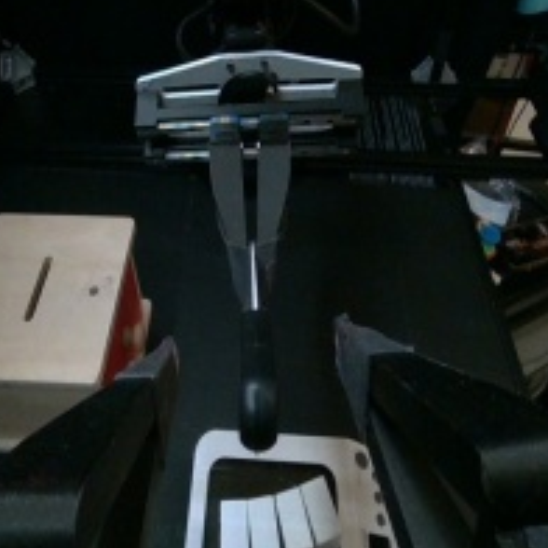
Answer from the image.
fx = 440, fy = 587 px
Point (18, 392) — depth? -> ~37.1 centimeters
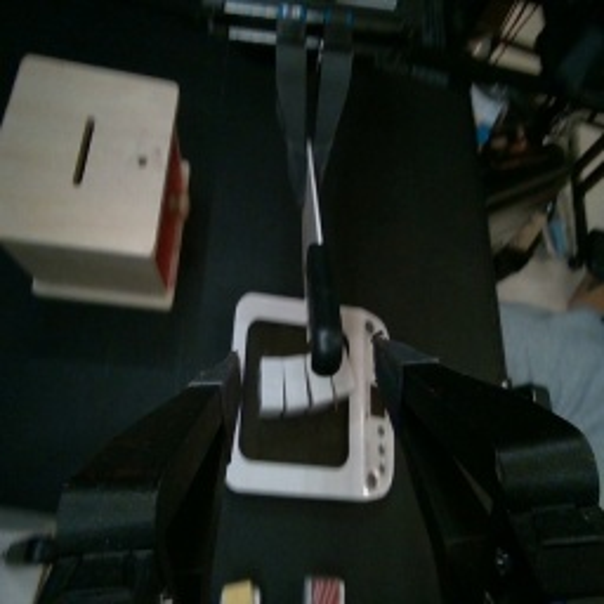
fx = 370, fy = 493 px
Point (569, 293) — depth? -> ~146.6 centimeters
